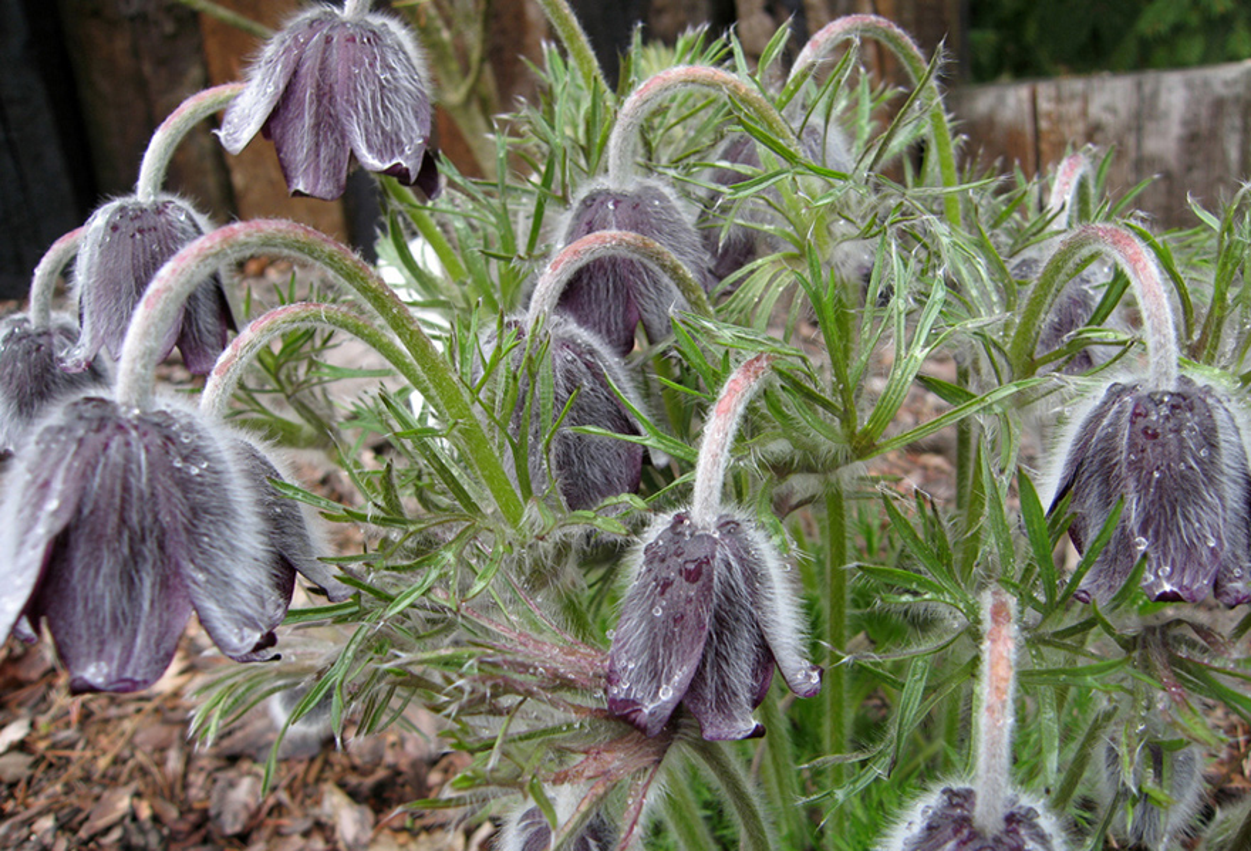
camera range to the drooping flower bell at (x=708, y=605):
196 millimeters.
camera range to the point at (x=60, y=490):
180 millimeters.
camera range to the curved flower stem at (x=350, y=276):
209 millimeters.
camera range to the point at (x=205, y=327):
242 millimeters.
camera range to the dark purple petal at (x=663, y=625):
196 millimeters.
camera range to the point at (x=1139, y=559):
199 millimeters.
